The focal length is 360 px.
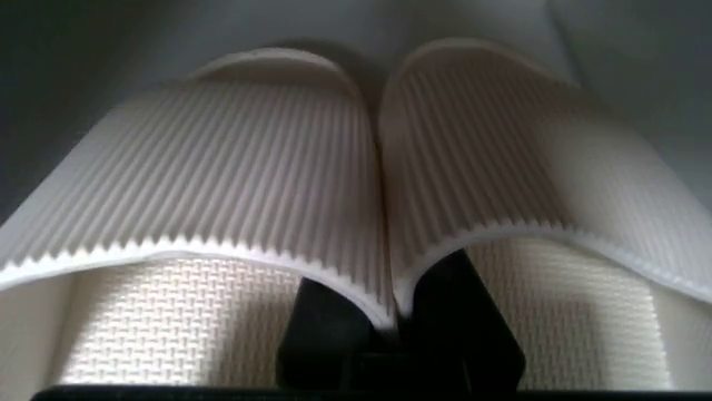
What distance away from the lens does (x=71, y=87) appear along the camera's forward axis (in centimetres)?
21.3

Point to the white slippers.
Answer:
(367, 191)

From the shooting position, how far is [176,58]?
0.782 ft

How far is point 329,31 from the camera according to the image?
261mm

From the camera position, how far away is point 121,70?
0.747ft

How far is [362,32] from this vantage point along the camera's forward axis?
264mm

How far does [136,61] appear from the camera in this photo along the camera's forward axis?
234 millimetres

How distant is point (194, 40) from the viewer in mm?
241

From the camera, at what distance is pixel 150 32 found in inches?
9.60
